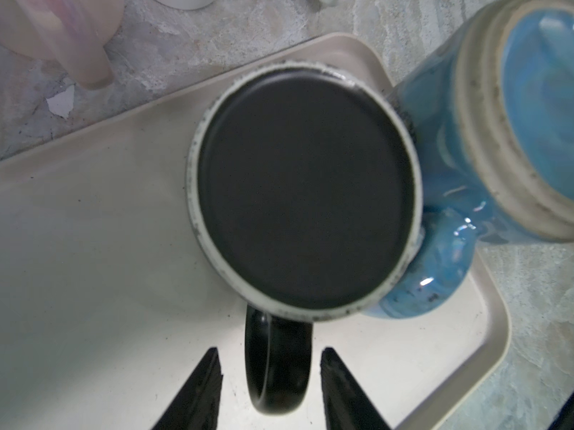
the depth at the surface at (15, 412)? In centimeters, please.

11.9 cm

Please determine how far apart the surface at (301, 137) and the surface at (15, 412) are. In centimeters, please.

20.1 cm

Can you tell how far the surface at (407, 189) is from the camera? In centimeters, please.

9.1 cm

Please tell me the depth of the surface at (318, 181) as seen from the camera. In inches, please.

3.3 in

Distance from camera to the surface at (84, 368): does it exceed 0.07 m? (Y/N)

Y

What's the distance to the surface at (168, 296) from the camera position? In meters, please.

0.148 m

